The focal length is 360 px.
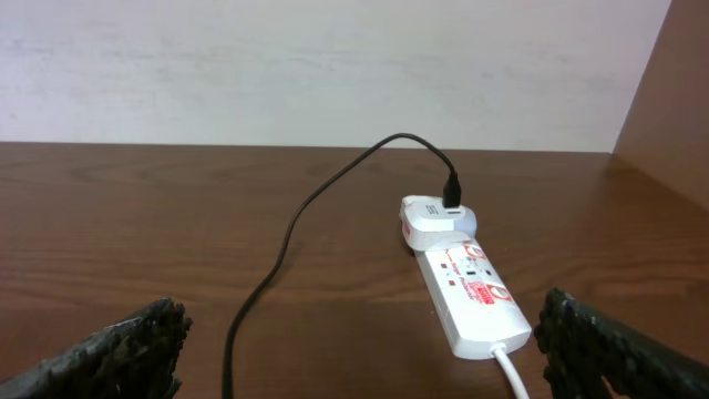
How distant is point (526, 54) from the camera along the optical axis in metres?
0.573

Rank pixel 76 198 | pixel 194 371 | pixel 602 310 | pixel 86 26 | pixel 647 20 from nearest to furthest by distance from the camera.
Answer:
pixel 194 371
pixel 602 310
pixel 76 198
pixel 86 26
pixel 647 20

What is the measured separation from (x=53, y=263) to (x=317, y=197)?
0.281 metres

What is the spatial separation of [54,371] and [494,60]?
634 millimetres

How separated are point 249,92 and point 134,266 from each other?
0.320 m

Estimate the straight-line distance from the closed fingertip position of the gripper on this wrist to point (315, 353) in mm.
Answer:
200

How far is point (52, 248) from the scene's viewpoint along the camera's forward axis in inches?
14.11

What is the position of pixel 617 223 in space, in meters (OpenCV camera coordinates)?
(0.343, 0.033, 0.458)

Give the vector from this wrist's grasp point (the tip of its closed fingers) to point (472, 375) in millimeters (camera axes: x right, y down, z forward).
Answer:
(90, 97, 170)

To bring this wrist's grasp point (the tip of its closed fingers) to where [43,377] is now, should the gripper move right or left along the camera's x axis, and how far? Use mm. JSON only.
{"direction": "left", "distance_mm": 52}

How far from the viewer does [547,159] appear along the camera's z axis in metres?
0.632

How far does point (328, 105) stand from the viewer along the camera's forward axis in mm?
584

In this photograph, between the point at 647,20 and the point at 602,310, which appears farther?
the point at 647,20

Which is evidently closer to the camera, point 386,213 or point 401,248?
point 401,248

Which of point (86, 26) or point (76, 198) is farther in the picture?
point (86, 26)

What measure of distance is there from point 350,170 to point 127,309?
0.337 metres

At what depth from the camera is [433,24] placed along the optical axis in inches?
21.17

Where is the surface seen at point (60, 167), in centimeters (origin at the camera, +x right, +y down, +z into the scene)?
(-41.3, -4.2, 50.5)

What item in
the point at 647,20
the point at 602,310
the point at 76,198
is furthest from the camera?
the point at 647,20

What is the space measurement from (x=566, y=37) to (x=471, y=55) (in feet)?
0.505

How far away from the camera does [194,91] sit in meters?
0.549

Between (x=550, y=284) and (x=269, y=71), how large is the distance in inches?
18.38

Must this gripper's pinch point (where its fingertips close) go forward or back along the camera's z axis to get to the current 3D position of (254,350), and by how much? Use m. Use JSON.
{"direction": "forward", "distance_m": 0.178}

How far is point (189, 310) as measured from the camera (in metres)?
0.302

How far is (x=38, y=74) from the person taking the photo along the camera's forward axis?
1.689ft

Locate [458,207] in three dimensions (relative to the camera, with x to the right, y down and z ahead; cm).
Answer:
(10.5, 1.0, 35.4)

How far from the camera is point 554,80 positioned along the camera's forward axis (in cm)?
59.8
